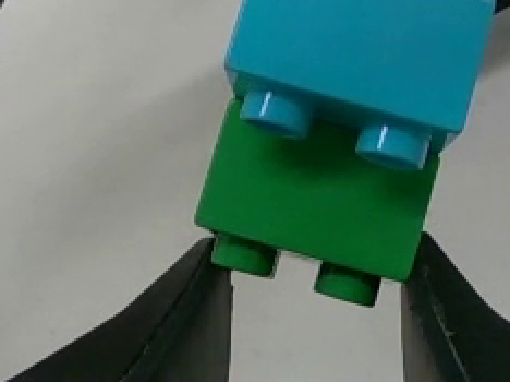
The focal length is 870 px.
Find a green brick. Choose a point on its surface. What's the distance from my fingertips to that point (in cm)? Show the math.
Where the fingertips would meet: pixel (318, 253), depth ≈ 14.9 cm
Green brick: pixel (312, 197), depth ≈ 12.5 cm
Forward = object depth - fingertip depth = 12.5 - 14.9 = -2.4 cm
Right of the fingertips ≈ 0.0 cm
Down from the fingertips ≈ -1.1 cm
Distance = sqrt(forward^2 + right^2 + down^2) = sqrt((-2.4)^2 + 0.0^2 + (-1.1)^2) = 2.6 cm
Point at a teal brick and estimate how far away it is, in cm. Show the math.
Location: (360, 60)
Opposite edges: (237, 23), (472, 89)
Apparent size = sqrt((472 - 237)^2 + (89 - 23)^2) = 244 px
Physical size ≈ 3.2 cm
Depth = focal length * physical size / apparent size = 870 * 3.2 / 244 = 11.4 cm
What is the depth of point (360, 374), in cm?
44.8
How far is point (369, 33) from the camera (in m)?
0.113
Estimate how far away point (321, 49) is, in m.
0.113
